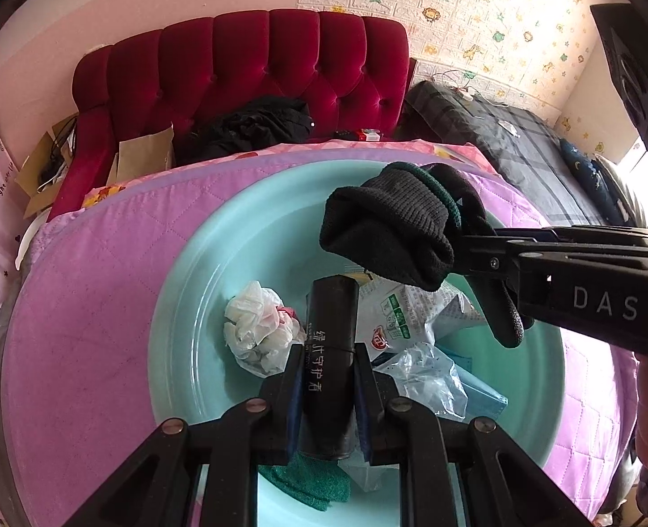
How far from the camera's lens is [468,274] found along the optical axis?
0.117m

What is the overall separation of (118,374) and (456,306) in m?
0.279

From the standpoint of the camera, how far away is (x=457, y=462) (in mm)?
57

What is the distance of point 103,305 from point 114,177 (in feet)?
2.364

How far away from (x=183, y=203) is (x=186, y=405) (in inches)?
9.09

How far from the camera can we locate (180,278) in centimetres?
13.6

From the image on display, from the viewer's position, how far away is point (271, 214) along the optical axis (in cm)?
18.5

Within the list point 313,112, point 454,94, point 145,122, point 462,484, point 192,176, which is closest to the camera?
point 462,484

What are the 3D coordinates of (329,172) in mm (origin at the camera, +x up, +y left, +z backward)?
(67, -4, -195)

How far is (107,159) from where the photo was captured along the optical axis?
63.9cm

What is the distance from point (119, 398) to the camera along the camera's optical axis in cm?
16.5

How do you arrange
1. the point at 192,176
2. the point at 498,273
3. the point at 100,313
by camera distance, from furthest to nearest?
the point at 192,176
the point at 100,313
the point at 498,273

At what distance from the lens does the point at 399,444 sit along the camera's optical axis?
0.063 meters

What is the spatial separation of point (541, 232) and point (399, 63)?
3.464 ft

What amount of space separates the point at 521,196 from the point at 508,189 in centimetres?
3.1

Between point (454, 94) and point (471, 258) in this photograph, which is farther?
point (454, 94)

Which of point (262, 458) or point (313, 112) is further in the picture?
point (313, 112)

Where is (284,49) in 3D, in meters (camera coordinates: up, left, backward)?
(0.719, 0.133, -0.710)

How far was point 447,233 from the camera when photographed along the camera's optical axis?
12.2 cm

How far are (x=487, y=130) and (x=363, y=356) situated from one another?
3.895 feet

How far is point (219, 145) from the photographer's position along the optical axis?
68.2 cm

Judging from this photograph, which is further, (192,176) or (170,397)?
(192,176)

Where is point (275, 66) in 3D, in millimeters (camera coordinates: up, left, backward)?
(669, 161, -748)
